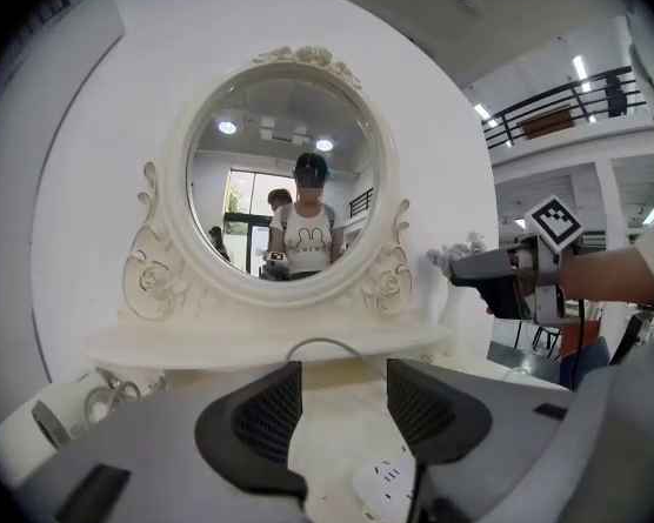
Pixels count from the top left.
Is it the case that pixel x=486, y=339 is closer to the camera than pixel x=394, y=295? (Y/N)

N.

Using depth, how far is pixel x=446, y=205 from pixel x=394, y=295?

About 401 mm.

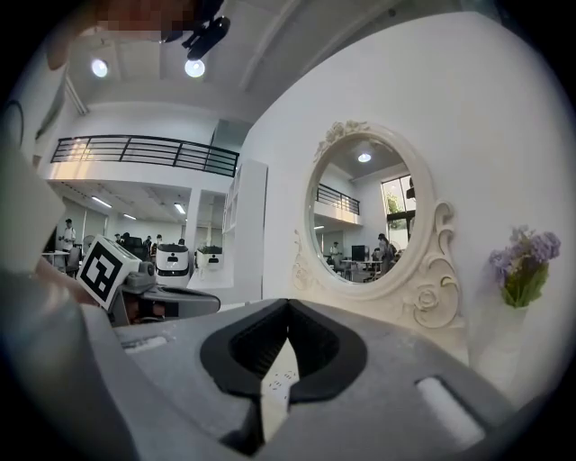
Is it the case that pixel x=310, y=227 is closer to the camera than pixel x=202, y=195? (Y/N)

Y.

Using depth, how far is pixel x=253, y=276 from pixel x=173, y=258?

About 1631 mm.

